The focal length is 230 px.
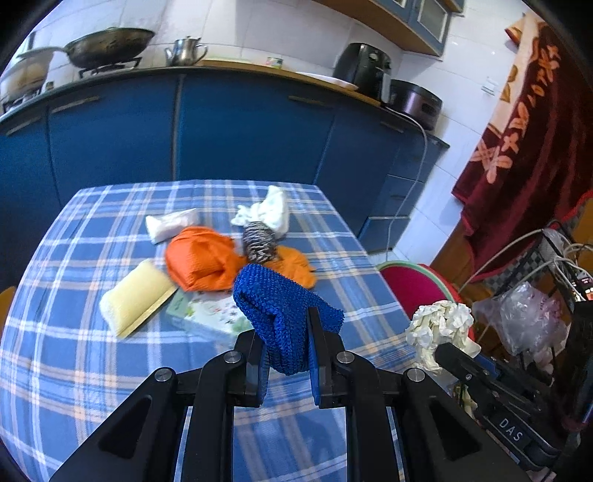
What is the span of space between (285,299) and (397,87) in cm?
120.2

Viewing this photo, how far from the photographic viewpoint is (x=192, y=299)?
19.7 cm

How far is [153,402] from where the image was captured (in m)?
0.05

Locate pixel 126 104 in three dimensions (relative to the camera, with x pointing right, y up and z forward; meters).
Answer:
(-0.391, 0.353, 0.345)

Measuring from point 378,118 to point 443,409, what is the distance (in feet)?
2.88

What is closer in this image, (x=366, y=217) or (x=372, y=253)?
(x=366, y=217)

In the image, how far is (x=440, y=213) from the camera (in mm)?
1069

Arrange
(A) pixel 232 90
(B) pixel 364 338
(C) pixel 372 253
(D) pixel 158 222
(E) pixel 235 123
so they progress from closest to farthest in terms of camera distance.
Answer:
1. (B) pixel 364 338
2. (D) pixel 158 222
3. (A) pixel 232 90
4. (E) pixel 235 123
5. (C) pixel 372 253

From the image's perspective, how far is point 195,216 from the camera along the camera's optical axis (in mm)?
291

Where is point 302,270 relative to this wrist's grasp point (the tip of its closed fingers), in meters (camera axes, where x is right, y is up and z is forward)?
(0.014, 0.015, 0.135)

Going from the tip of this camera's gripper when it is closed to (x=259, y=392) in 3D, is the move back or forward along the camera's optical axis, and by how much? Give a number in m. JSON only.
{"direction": "back", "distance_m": 0.062}

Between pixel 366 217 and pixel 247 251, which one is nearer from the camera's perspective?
pixel 247 251

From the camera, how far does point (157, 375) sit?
0.06 metres

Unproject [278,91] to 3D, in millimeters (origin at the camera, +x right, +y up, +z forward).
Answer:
(-36, 433, 498)

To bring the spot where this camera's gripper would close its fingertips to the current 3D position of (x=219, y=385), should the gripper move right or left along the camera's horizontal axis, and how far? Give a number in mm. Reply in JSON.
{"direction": "left", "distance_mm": 23}

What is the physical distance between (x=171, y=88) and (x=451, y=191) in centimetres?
118.2

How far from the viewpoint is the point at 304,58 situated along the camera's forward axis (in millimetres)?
820

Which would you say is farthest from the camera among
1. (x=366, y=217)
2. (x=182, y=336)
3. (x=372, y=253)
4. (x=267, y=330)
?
(x=372, y=253)

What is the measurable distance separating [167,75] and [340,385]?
0.62m

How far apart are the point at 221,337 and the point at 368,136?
81.5 centimetres

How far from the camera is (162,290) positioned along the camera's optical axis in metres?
0.21

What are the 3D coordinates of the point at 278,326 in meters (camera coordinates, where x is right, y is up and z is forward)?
(-0.005, -0.030, 0.092)

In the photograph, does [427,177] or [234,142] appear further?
[427,177]

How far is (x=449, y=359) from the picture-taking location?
12.8 cm

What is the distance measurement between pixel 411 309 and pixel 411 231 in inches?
35.81

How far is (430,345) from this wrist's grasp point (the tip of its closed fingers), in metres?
0.11

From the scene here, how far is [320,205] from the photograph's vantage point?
0.44 metres
